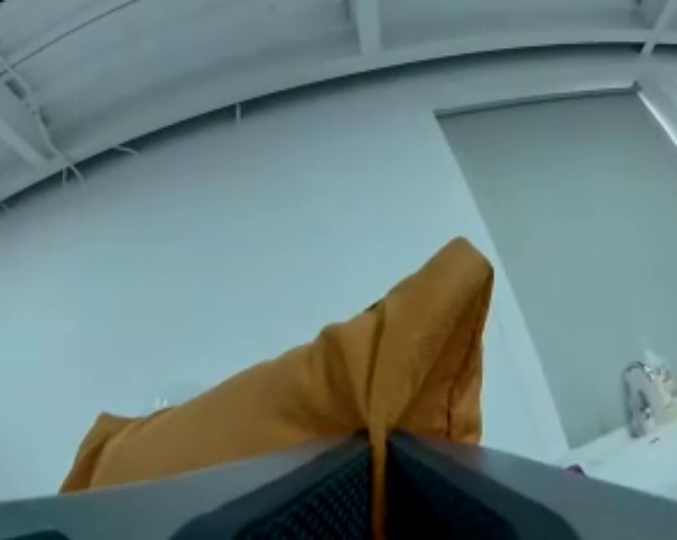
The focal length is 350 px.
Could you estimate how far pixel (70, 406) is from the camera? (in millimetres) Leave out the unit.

1313

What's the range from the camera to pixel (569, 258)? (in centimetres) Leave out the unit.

136.0

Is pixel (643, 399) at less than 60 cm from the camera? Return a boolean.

False

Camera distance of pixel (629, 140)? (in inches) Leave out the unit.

62.1

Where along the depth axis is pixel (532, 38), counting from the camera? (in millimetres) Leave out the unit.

1553

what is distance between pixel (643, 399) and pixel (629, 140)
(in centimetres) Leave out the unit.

154.5

